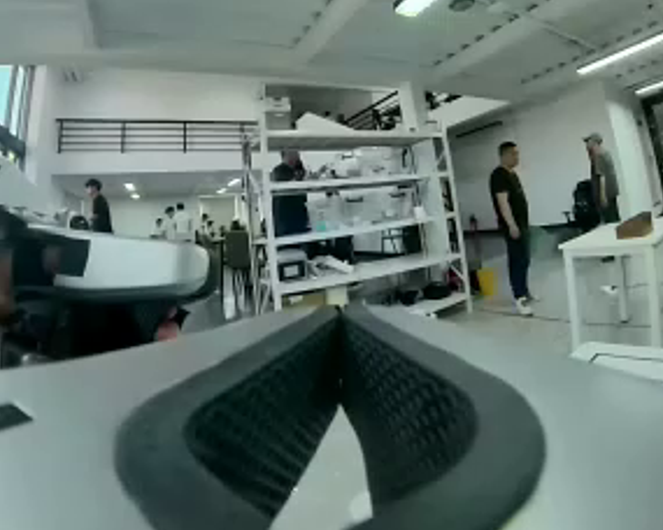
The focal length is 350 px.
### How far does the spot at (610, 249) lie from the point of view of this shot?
It's 1.62 m away.

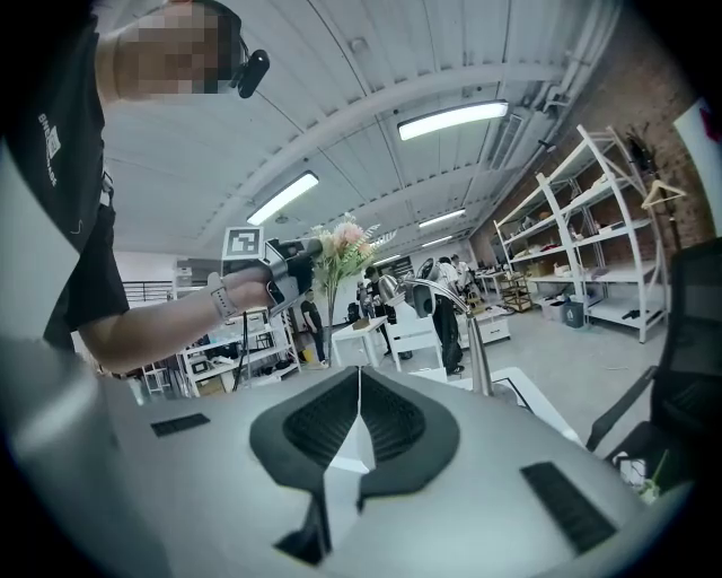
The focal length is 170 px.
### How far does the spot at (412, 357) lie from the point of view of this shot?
It's 2.49 m away.

